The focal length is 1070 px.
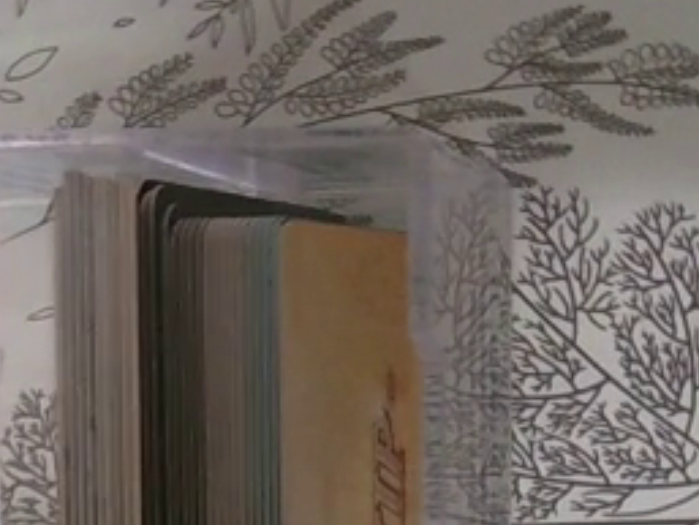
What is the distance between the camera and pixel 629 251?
0.574 ft

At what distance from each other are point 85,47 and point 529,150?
2.83 inches

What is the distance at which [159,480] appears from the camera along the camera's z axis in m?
0.100

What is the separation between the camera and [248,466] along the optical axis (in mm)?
101

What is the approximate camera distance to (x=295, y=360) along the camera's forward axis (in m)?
0.105

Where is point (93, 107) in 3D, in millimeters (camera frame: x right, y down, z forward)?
(-41, -25, 171)

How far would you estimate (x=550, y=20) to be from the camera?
17.6 centimetres

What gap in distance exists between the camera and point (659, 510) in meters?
0.173

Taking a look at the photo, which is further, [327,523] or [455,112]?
[455,112]

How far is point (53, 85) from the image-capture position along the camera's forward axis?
0.171m

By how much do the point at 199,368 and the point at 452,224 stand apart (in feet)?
0.256

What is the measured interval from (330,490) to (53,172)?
8.6 centimetres

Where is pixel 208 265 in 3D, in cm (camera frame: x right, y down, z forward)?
(-1.4, 0.0, 10.4)

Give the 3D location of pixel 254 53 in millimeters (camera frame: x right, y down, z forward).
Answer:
(-16, -33, 173)

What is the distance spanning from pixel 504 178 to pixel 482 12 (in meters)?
0.026

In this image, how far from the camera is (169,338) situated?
10.4 cm

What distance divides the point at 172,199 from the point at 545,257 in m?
0.084

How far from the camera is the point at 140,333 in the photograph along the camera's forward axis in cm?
9.9

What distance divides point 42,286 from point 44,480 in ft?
0.105

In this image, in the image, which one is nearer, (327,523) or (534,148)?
(327,523)

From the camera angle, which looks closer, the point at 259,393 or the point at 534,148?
the point at 259,393
